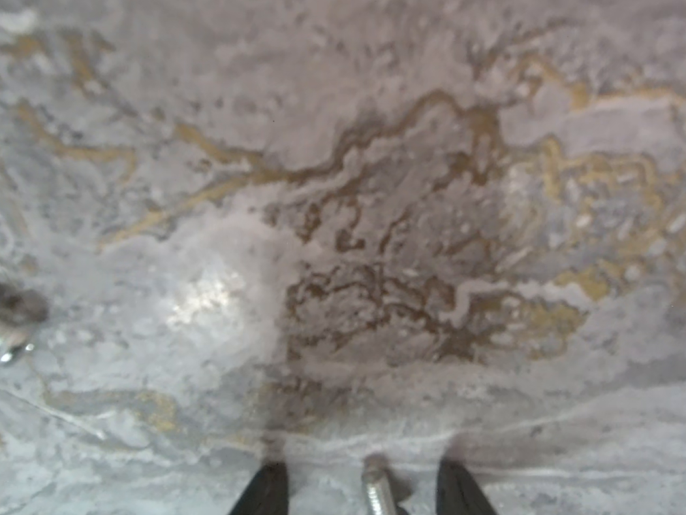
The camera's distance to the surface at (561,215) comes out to 63 millimetres.
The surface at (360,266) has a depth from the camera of 70 millimetres.
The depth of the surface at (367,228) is 66 millimetres.
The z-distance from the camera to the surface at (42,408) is 91 millimetres.
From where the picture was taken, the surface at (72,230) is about 69 millimetres away.
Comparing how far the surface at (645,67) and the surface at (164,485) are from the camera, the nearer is the surface at (645,67).
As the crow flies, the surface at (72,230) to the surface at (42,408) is 43 millimetres.
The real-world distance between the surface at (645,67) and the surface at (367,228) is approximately 41 millimetres.
